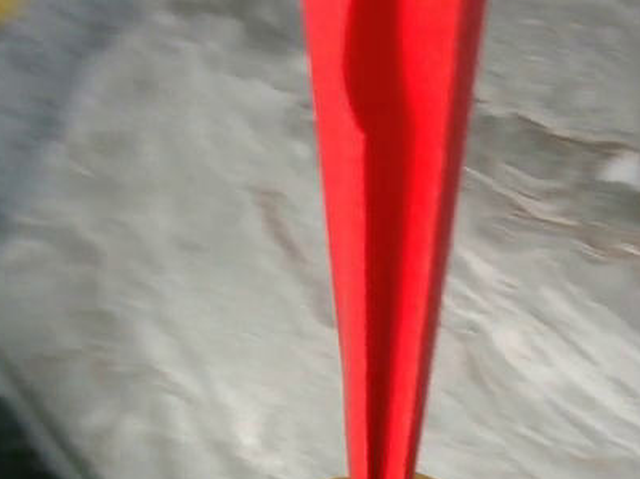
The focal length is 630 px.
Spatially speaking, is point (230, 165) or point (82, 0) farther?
point (82, 0)

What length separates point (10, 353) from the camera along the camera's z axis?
549mm

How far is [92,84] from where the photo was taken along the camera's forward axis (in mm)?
624

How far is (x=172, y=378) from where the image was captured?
0.410 metres

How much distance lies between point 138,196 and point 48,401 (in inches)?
6.76

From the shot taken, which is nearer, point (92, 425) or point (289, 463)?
point (289, 463)

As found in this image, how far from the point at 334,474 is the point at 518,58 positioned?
9.31 inches

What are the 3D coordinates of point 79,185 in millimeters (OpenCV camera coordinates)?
(-212, -48, 573)

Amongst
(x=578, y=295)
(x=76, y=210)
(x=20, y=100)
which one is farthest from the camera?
(x=20, y=100)

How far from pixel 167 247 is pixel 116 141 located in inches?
5.83

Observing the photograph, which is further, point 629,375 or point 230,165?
point 230,165

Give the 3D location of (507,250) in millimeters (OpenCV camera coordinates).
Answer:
(90, 5, 294)

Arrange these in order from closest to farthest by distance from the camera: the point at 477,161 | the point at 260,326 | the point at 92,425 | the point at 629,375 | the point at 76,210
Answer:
the point at 629,375, the point at 477,161, the point at 260,326, the point at 92,425, the point at 76,210

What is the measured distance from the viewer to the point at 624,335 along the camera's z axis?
248 mm

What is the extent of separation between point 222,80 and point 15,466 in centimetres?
31.9

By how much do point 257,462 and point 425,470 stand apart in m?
0.105

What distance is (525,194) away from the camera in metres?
0.298

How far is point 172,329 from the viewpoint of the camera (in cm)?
42.7

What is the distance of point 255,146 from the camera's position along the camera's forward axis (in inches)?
17.24

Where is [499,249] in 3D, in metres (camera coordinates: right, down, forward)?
(0.087, 0.005, 0.297)

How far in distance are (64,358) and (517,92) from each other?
0.385 meters

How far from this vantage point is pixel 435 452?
0.923 ft

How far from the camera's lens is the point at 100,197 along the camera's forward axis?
543 millimetres
